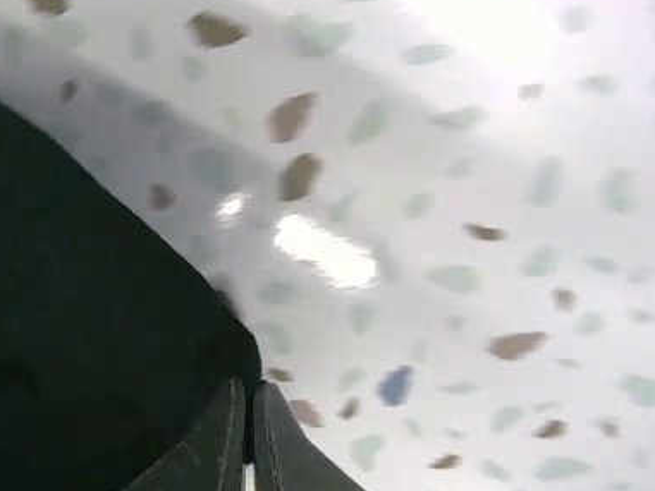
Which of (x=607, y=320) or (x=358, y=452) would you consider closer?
(x=607, y=320)

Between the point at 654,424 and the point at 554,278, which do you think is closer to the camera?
the point at 554,278

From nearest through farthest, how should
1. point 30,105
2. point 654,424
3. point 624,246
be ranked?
point 30,105 → point 624,246 → point 654,424

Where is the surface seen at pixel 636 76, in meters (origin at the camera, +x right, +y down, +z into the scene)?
(0.106, -0.058, 0.252)

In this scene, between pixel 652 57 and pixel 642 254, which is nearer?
pixel 652 57

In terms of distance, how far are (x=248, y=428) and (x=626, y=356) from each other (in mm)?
227

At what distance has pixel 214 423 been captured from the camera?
4.32 inches

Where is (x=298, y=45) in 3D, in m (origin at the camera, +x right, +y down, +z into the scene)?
(-0.011, -0.070, 0.245)

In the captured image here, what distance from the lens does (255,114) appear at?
0.253m

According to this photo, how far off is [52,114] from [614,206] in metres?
0.215

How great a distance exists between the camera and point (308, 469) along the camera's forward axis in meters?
0.090

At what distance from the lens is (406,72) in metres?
0.250

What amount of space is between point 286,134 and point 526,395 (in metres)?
0.155

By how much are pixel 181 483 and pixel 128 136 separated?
0.194m

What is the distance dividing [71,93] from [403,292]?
15.1cm

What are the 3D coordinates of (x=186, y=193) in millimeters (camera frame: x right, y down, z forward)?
(-55, -20, 264)

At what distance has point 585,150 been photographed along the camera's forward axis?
0.858 feet

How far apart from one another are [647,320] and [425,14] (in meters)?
0.153

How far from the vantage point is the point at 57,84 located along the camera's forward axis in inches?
9.72

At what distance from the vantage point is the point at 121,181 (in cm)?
26.1

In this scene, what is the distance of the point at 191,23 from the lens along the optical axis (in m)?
0.241

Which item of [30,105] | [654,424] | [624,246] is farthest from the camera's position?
[654,424]

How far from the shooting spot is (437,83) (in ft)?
0.824
